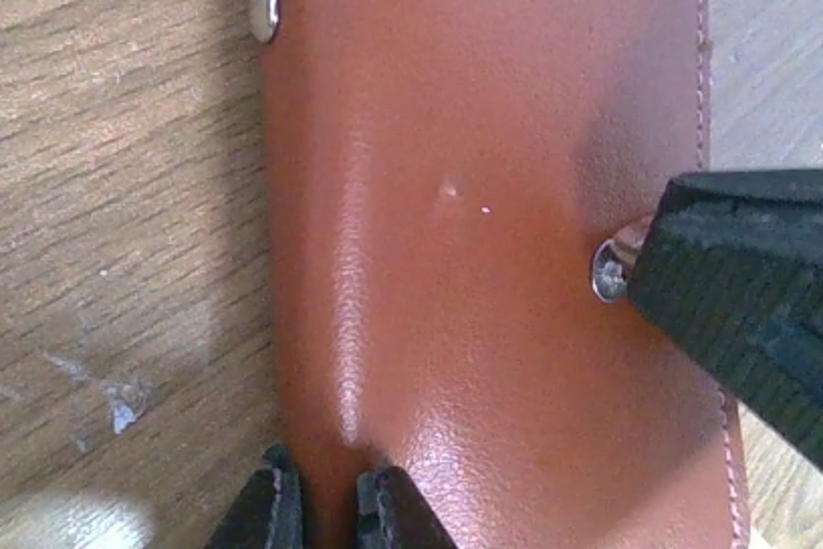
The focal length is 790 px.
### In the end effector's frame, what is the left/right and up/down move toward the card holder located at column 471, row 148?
0.7 inches to the right / 1.6 inches up

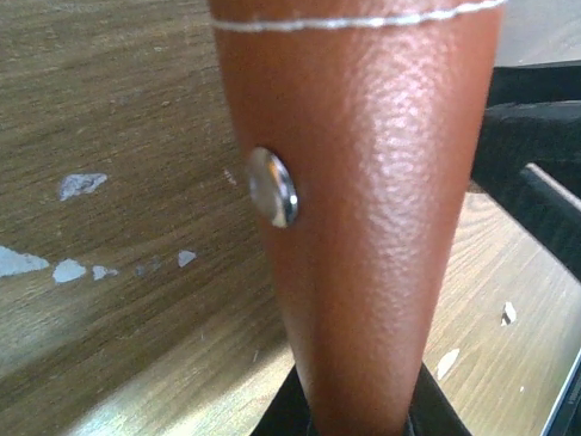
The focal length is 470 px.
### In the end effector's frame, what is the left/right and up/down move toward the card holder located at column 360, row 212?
0.0 inches to the left / 2.2 inches up

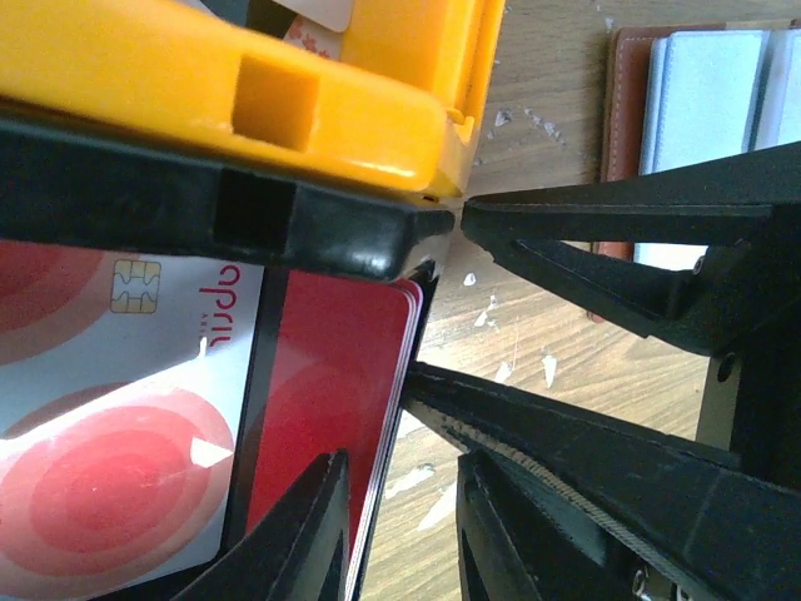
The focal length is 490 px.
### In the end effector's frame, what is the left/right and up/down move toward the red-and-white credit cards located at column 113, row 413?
2.5 inches to the left / 0.2 inches up

